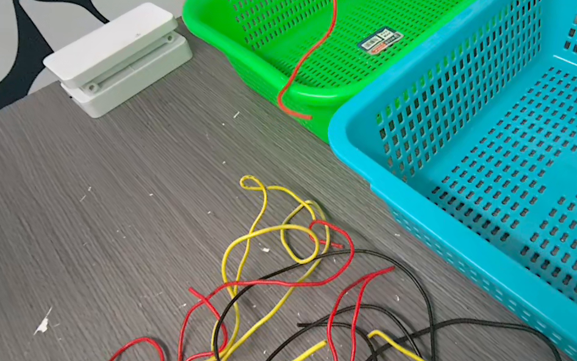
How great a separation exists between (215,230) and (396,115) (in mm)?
189

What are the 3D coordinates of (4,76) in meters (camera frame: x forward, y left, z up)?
(0.632, 0.356, 0.128)

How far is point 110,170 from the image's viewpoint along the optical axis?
0.47m

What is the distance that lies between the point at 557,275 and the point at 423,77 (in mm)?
178

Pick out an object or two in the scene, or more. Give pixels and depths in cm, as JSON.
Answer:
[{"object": "small white box", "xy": [117, 58], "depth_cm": 51.3}]

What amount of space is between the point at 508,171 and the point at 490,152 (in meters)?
0.03

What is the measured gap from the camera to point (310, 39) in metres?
0.53

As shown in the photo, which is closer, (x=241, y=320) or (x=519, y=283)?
(x=519, y=283)

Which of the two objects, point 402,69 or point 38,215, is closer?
point 402,69

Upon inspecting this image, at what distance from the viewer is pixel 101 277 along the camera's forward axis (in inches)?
15.52

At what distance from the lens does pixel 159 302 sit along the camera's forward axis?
364mm

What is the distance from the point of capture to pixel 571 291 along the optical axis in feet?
0.87

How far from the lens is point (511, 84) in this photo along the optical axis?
39.0 cm

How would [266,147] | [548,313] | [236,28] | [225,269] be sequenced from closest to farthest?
[548,313], [225,269], [266,147], [236,28]

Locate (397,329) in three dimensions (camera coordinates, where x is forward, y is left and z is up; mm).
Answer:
(292, -80, -101)

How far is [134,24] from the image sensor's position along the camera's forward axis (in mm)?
537

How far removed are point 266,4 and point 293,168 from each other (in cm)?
21.2

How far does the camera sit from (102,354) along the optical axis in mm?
351
